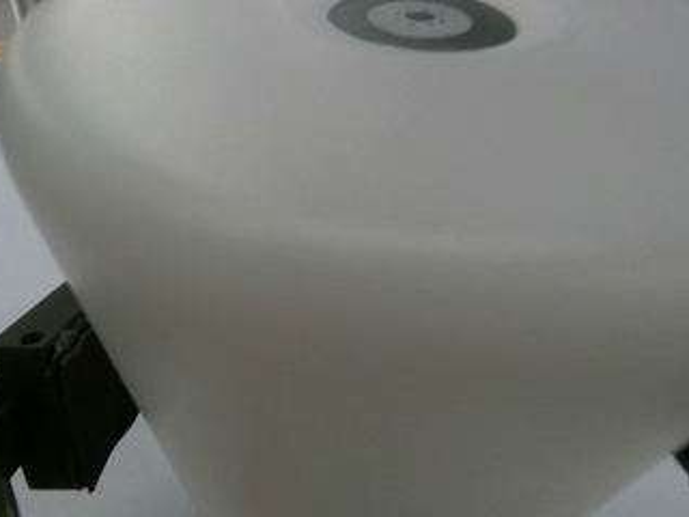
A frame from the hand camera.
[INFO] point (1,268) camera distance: 0.178 metres
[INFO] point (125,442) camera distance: 0.136 metres
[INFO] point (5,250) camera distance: 0.184 metres
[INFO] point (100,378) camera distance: 0.070 metres
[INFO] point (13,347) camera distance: 0.061 metres
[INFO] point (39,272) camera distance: 0.177 metres
